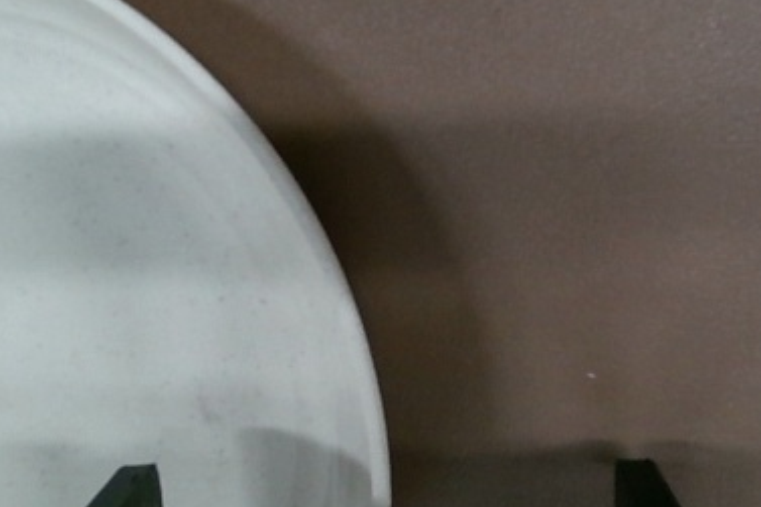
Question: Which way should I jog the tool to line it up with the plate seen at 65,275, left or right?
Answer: Left

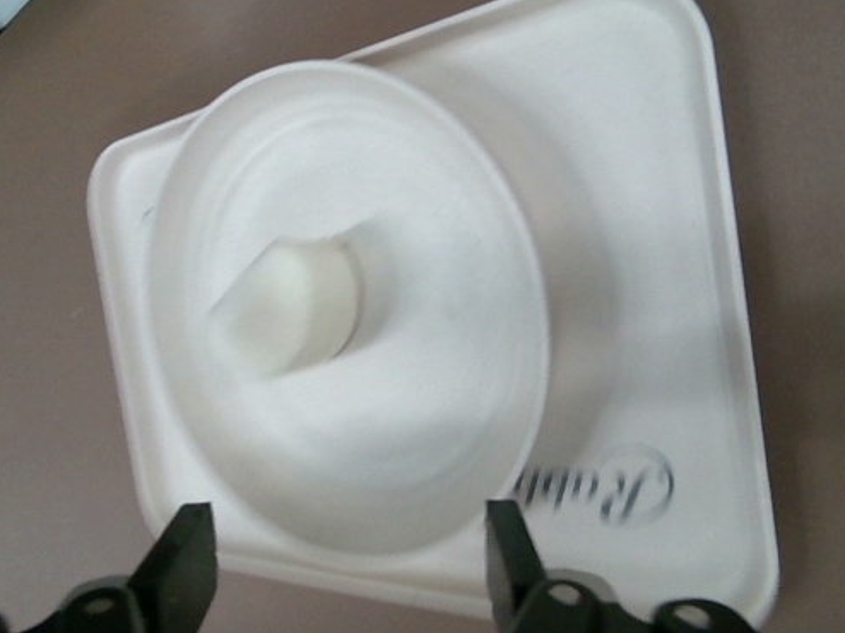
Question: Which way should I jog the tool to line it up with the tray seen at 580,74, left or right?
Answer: Right

